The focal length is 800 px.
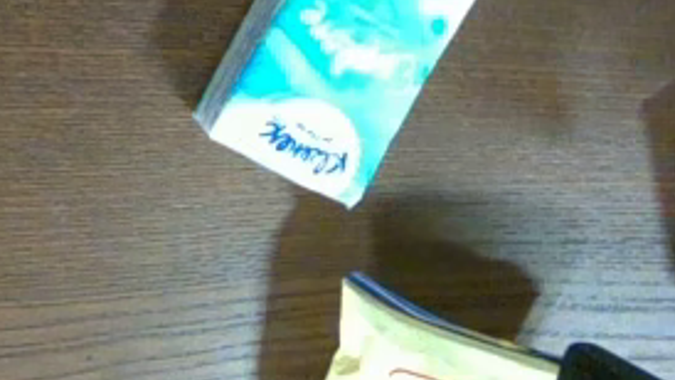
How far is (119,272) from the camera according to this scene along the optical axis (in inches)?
9.94

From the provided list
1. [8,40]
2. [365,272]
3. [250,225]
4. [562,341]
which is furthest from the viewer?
[562,341]

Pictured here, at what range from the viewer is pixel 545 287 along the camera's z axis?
0.316 m

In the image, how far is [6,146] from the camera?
0.226 metres

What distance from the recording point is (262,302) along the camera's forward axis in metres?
0.275

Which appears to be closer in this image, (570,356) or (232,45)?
(570,356)

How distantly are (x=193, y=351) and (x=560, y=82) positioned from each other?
15.4 centimetres

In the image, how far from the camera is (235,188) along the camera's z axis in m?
0.258

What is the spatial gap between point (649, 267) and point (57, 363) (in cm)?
21.9

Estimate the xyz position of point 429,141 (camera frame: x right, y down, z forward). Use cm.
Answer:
(2.9, -1.7, 27.9)

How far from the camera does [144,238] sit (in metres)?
0.252

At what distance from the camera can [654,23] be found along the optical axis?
297 mm

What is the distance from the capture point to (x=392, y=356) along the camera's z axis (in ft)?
0.839

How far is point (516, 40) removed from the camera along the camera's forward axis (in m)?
0.279

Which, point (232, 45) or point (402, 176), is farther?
point (402, 176)

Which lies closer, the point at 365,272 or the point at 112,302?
the point at 112,302

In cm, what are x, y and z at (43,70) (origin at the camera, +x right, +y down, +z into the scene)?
(-8.6, -3.5, 22.3)

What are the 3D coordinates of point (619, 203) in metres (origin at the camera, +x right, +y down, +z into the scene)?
(0.098, 0.004, 0.316)

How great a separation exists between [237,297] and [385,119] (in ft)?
0.261

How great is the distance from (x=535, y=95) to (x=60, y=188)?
16.2cm

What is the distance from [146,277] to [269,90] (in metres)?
0.078

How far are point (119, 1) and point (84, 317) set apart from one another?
0.335 feet

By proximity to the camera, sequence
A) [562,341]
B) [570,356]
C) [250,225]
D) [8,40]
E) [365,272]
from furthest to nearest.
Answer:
[562,341], [365,272], [250,225], [8,40], [570,356]
